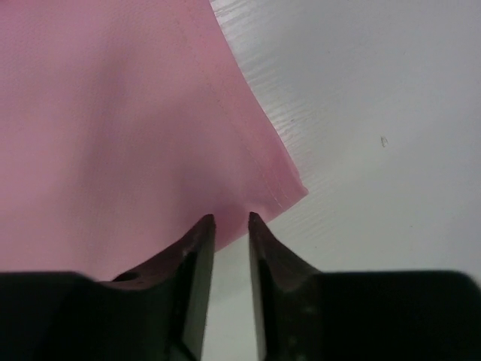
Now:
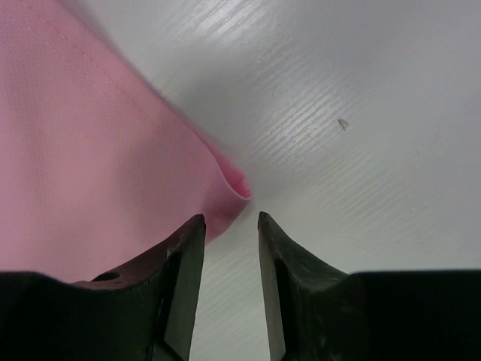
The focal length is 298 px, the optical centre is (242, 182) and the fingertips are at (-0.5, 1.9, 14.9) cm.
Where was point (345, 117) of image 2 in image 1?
[386, 136]
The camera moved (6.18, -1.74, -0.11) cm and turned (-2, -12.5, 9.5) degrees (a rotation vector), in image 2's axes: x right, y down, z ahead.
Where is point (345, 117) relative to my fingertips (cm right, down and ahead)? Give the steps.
In image 1: (386, 136)
Lens distortion: small
Corrected for the turn = (386, 136) rotated by (2, 12.5, -9.5) degrees = (466, 85)
Shift in x = 466 - 345 = 121 px
Pixels from centre = 466 - 242 = 224 px
Depth = (focal length · move right - pixels from centre · move ahead) / shift = (298 · 6.18 - 224 · (-0.11)) / 121 = (1841.64 - (-24.64)) / 121 = 1866.28 / 121 = 15.4 cm
Right of the camera = (x - centre x) · depth / focal length = (345 - 242) · 15.4 / 298 = 5.3 cm
Down from the camera = (y - centre y) · depth / focal length = (117 - 182) · 15.4 / 298 = -3.4 cm
Offset = (right, down, depth) - fingertips = (5.3, -3.4, 15.4) - (-0.5, 1.9, 14.9) = (5.8, -5.3, 0.5) cm
If I closed now, would that point be between the fingertips? no
